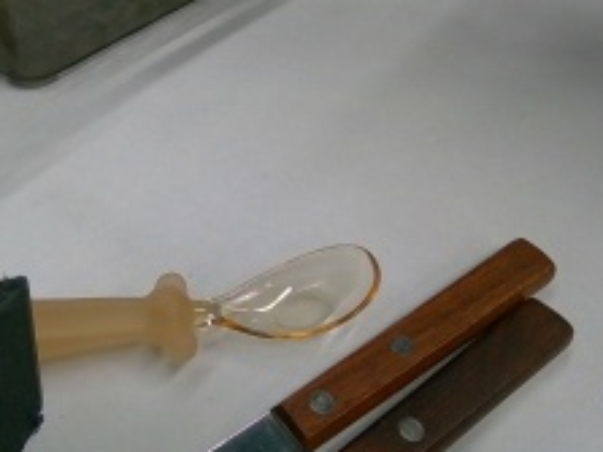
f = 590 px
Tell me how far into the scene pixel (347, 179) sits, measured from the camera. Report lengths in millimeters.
Roughly 212 mm.
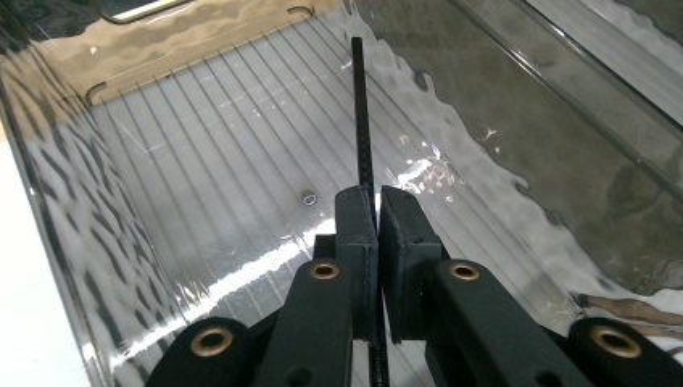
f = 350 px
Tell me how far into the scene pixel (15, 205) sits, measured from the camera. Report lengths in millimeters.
Roughly 169 mm.
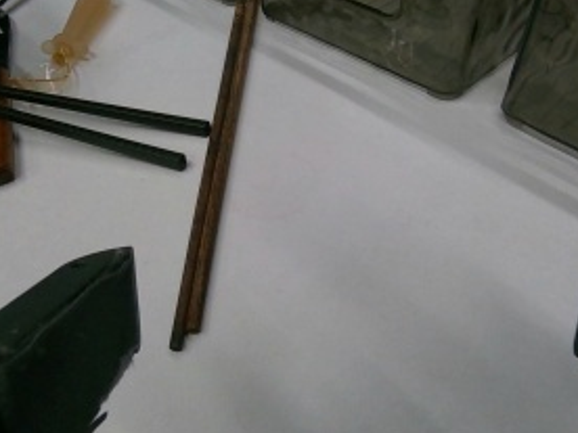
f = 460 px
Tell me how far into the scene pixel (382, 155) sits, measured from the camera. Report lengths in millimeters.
Roughly 200 mm.
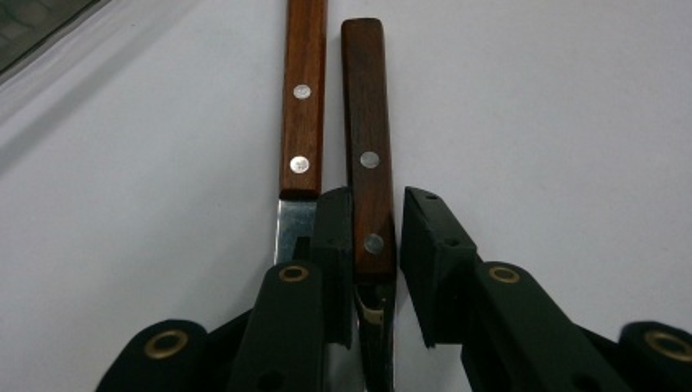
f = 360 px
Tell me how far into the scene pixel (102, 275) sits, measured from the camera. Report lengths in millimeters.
Roughly 109 mm.
